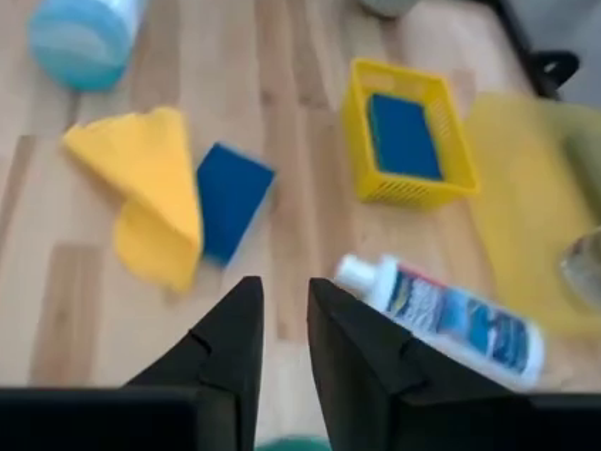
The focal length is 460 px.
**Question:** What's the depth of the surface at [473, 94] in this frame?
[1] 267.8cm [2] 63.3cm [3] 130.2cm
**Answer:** [2] 63.3cm

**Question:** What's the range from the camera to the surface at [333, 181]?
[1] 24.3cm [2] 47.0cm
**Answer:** [2] 47.0cm

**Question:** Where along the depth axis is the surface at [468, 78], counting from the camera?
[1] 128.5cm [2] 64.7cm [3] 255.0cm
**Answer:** [2] 64.7cm

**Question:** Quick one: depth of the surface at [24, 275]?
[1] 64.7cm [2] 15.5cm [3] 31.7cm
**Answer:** [3] 31.7cm

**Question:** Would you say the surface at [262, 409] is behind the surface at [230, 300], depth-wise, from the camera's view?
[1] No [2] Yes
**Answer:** [2] Yes

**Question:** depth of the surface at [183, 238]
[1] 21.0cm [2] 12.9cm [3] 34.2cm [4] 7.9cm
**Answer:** [3] 34.2cm

